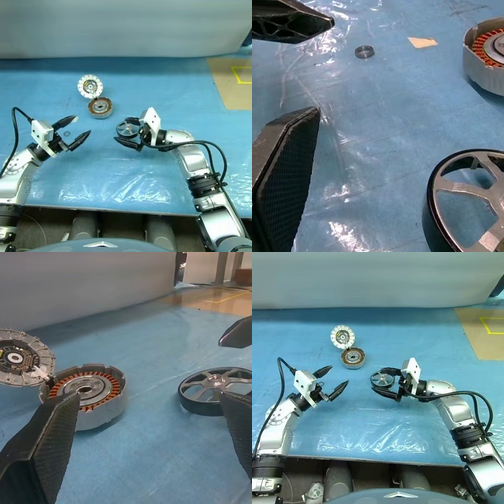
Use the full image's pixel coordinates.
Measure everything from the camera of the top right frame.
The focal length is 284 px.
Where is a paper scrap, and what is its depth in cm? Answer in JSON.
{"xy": [423, 41], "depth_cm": 31.6}
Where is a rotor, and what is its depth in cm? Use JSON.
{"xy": [497, 204], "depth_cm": 13.0}
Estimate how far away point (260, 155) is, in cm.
6.8
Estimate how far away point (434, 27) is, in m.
0.341
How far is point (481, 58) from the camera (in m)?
0.225
